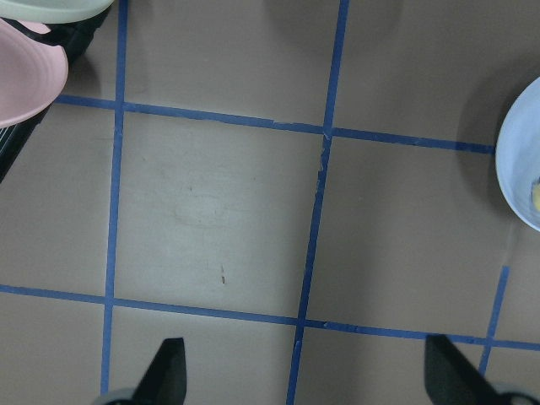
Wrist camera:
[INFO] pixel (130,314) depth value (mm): 493
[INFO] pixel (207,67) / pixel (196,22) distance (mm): 49
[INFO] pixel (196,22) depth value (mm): 429
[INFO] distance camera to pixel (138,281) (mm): 484
